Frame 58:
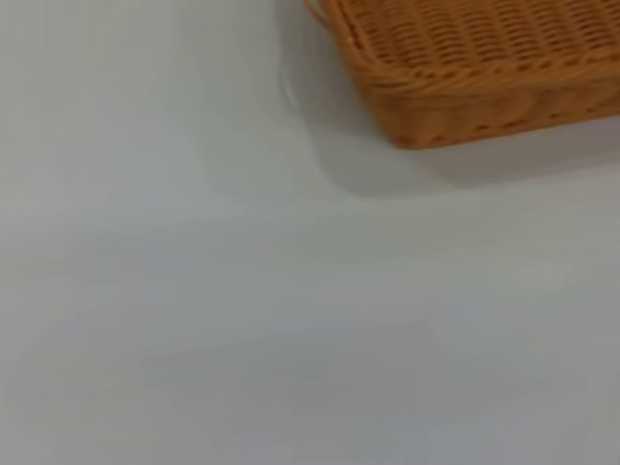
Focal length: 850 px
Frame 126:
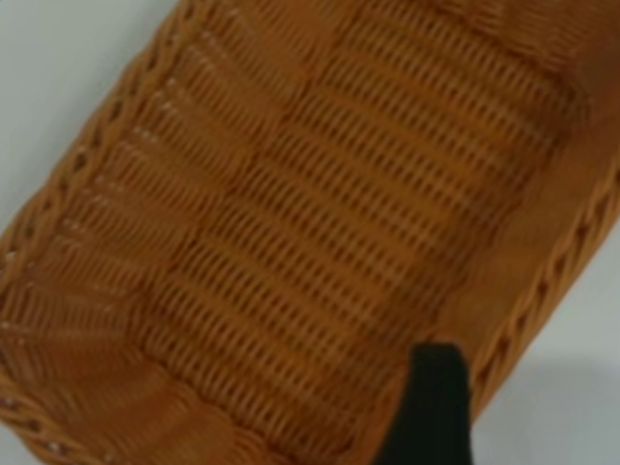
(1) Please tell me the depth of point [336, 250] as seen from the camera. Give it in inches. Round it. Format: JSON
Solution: {"answer_in": 18}
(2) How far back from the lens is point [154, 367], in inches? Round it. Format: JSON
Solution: {"answer_in": 19}
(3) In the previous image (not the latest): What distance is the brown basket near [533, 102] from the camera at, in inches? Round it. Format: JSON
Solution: {"answer_in": 18}
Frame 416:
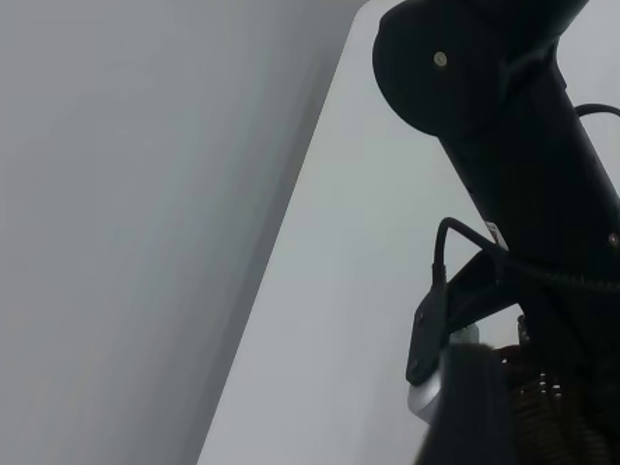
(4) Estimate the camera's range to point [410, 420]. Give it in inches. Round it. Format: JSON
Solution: {"answer_in": 27}
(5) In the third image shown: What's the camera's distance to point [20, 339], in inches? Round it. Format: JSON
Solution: {"answer_in": 28}
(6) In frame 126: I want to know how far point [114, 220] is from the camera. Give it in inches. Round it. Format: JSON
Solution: {"answer_in": 17}
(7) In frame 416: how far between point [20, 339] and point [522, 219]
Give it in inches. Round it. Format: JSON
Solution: {"answer_in": 19}
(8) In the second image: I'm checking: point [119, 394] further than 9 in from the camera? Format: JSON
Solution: {"answer": true}
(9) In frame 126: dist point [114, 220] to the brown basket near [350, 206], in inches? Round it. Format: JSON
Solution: {"answer_in": 5}
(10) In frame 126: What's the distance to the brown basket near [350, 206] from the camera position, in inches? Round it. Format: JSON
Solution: {"answer_in": 18}
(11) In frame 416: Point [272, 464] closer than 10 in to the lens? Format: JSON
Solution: {"answer": false}
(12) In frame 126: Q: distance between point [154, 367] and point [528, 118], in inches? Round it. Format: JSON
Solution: {"answer_in": 10}
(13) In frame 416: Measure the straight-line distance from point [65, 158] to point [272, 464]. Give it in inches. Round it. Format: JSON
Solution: {"answer_in": 12}
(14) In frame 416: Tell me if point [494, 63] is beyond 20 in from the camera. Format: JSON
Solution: {"answer": false}
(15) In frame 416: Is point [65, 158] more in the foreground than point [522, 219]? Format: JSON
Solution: {"answer": false}
